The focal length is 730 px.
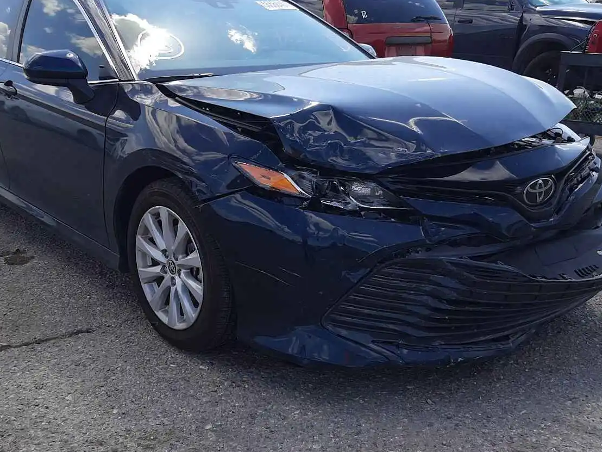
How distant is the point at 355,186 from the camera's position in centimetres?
266

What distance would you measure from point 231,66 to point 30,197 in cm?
146

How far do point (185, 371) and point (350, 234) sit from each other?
1012 millimetres

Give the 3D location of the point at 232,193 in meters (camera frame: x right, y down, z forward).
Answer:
(-0.26, -0.12, 2.75)

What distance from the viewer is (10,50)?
4.24m

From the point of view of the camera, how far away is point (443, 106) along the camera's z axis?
289 cm

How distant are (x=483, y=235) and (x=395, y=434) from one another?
2.59ft

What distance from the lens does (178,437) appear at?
8.54 feet

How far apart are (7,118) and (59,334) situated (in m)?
1.45

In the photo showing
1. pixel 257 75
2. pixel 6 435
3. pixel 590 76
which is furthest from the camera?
pixel 590 76

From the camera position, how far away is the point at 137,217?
322cm

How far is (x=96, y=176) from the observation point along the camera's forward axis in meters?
3.42

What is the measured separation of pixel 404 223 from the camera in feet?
8.55

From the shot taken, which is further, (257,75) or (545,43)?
(545,43)

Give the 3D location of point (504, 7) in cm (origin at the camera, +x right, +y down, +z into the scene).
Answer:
(289, -310, 1052)

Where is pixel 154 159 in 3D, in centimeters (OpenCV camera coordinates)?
(-62, -28, 304)

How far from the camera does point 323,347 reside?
8.80 feet

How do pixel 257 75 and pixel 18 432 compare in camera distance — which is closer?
pixel 18 432

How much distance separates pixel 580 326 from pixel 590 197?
67 centimetres

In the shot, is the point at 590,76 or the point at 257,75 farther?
the point at 590,76

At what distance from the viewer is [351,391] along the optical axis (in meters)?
2.92

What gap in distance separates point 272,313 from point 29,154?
78.5 inches

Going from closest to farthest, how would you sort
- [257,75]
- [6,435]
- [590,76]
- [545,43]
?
[6,435], [257,75], [590,76], [545,43]
